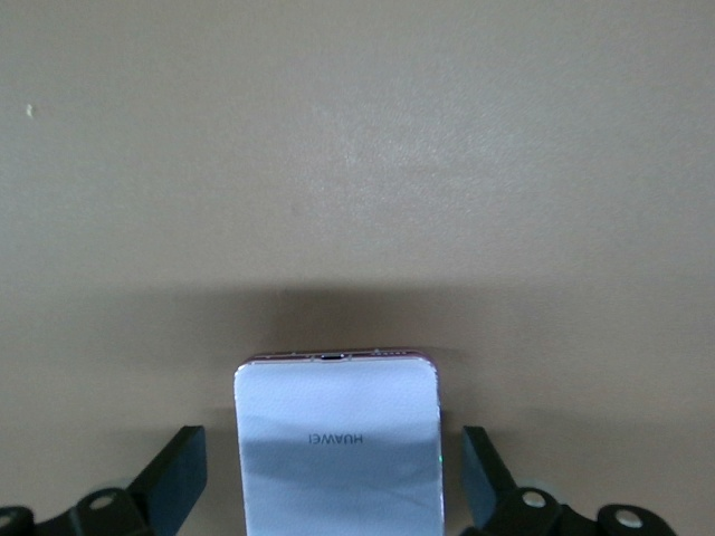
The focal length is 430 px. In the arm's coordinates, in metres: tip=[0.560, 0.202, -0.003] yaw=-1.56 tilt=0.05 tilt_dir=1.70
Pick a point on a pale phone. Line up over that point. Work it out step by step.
Pale phone: at (336, 446)
Spot straight below the gripper: (333, 436)
Gap right in the picture ≈ 0.002 m
Gap up in the picture ≈ 0.001 m
Picture right, in the arm's axes = (cos(yaw), sin(yaw)) = (cos(-1.56), sin(-1.56)) = (0.011, -1.000)
Picture up, in the arm's axes = (-sin(yaw), cos(yaw)) = (1.000, 0.011)
Move = gap right * picture right + gap up * picture up = 0.002 * (0.011, -1.000) + 0.001 * (1.000, 0.011) = (0.001, -0.002) m
Target = tip + move = (0.560, 0.202) + (0.001, -0.002) = (0.561, 0.200) m
Length of the move = sqrt(0.001^2 + (-0.002)^2) = 0.002 m
Lined up to begin with (within 0.02 m)? 0.002 < 0.02, so yes
